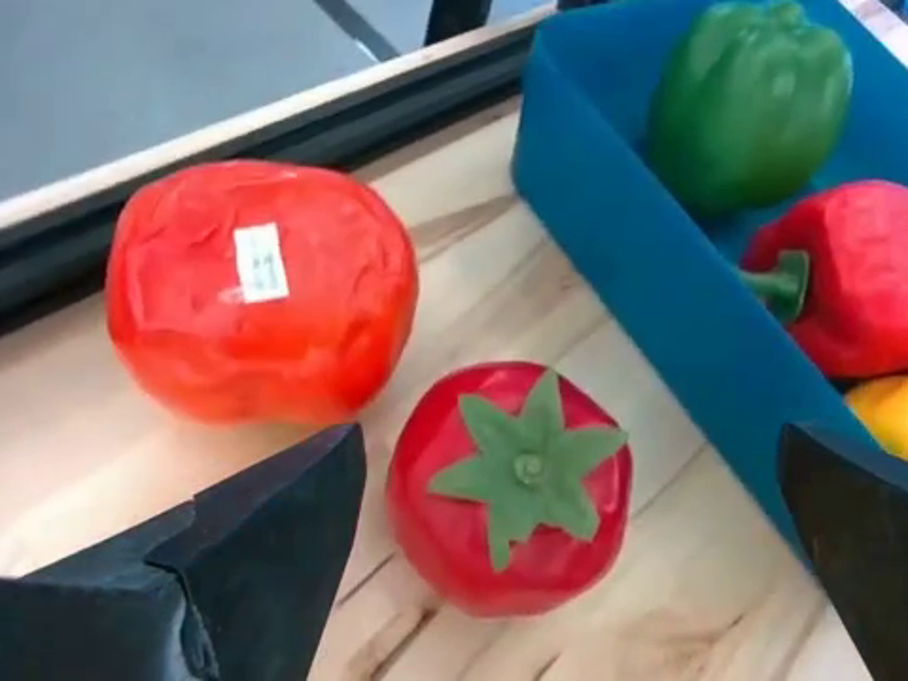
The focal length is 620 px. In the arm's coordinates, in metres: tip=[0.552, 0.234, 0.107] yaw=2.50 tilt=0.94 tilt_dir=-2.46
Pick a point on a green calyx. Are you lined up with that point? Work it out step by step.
Green calyx: at (509, 481)
Spot straight below the gripper: (509, 510)
Error right in the picture ≈ 0.000 m
Error up in the picture ≈ 0.007 m
Picture right, in the arm's axes = (cos(yaw), sin(yaw)) = (cos(2.50), sin(2.50)) = (-0.801, 0.598)
Picture up, in the arm's axes = (-sin(yaw), cos(yaw)) = (-0.598, -0.801)
Move = error right × picture right + error up × picture up = 0.000 × (-0.801, 0.598) + 0.007 × (-0.598, -0.801) = (-0.004, -0.006) m
New position = tip + move = (0.552, 0.234) + (-0.004, -0.006) = (0.548, 0.228) m
Distance to move = √((-0.004)² + (-0.006)²) = 0.007 m
Lined up (within 0.02 m)? 0.007 < 0.02, so yes
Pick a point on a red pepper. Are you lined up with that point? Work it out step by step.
Red pepper: at (869, 275)
Spot straight below the gripper: (509, 510)
Error right in the picture ≈ 0.123 m
Error up in the picture ≈ 0.088 m
Picture right, in the arm's axes = (cos(yaw), sin(yaw)) = (cos(2.50), sin(2.50)) = (-0.801, 0.598)
Picture up, in the arm's axes = (-sin(yaw), cos(yaw)) = (-0.598, -0.801)
Move = error right × picture right + error up × picture up = 0.123 × (-0.801, 0.598) + 0.088 × (-0.598, -0.801) = (-0.151, 0.003) m
New position = tip + move = (0.552, 0.234) + (-0.151, 0.003) = (0.401, 0.237) m
Distance to move = √((-0.151)² + 0.003²) = 0.151 m
Lined up (within 0.02 m)? 0.151 ≥ 0.02, so no
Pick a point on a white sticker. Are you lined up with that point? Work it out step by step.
White sticker: at (265, 284)
Spot straight below the gripper: (509, 510)
Error right in the picture ≈ -0.062 m
Error up in the picture ≈ 0.050 m
Picture right, in the arm's axes = (cos(yaw), sin(yaw)) = (cos(2.50), sin(2.50)) = (-0.801, 0.598)
Picture up, in the arm's axes = (-sin(yaw), cos(yaw)) = (-0.598, -0.801)
Move = error right × picture right + error up × picture up = -0.062 × (-0.801, 0.598) + 0.050 × (-0.598, -0.801) = (0.020, -0.077) m
New position = tip + move = (0.552, 0.234) + (0.020, -0.077) = (0.572, 0.157) m
Distance to move = √(0.020² + (-0.077)²) = 0.080 m
Lined up (within 0.02 m)? 0.080 ≥ 0.02, so no
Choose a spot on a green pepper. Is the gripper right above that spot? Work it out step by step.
Green pepper: at (746, 95)
Spot straight below the gripper: (509, 510)
Error right in the picture ≈ 0.090 m
Error up in the picture ≈ 0.164 m
Picture right, in the arm's axes = (cos(yaw), sin(yaw)) = (cos(2.50), sin(2.50)) = (-0.801, 0.598)
Picture up, in the arm's axes = (-sin(yaw), cos(yaw)) = (-0.598, -0.801)
Move = error right × picture right + error up × picture up = 0.090 × (-0.801, 0.598) + 0.164 × (-0.598, -0.801) = (-0.170, -0.078) m
New position = tip + move = (0.552, 0.234) + (-0.170, -0.078) = (0.382, 0.156) m
Distance to move = √((-0.170)² + (-0.078)²) = 0.187 m
Lined up (within 0.02 m)? 0.187 ≥ 0.02, so no
